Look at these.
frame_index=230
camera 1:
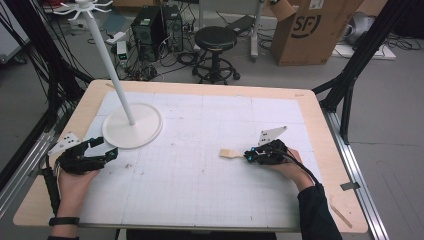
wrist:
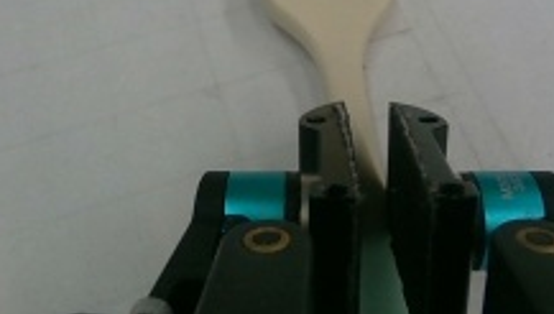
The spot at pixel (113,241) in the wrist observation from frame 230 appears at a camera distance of eleven centimetres.
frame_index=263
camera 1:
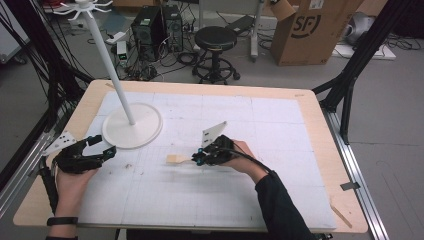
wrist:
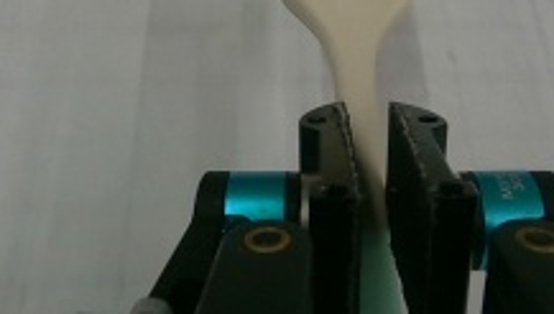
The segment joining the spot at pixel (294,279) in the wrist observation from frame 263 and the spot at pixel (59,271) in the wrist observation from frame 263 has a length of ten centimetres.
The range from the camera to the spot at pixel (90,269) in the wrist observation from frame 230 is eleven centimetres.
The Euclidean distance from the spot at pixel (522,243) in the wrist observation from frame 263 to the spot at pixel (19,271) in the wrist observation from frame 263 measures twelve centimetres.
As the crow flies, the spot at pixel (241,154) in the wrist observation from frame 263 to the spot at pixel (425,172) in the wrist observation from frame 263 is nine centimetres.
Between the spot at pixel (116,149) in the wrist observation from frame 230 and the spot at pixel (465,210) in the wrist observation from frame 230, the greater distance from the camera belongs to the spot at pixel (116,149) in the wrist observation from frame 230.
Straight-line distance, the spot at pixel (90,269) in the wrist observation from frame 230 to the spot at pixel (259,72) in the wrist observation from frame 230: five centimetres.
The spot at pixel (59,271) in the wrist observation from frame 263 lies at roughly fourteen centimetres from the camera.
